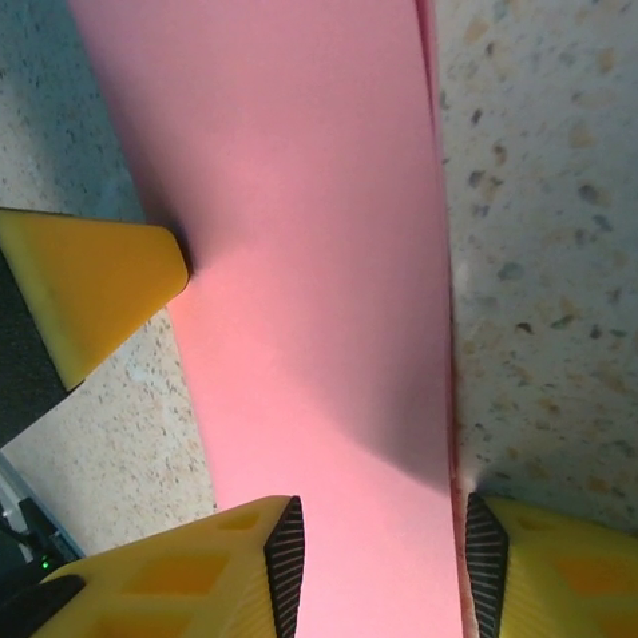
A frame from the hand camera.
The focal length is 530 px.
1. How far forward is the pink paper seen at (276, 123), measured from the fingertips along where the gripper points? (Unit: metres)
about 0.032 metres
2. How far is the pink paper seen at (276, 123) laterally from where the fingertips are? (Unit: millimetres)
20 millimetres left
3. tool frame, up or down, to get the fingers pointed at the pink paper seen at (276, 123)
up
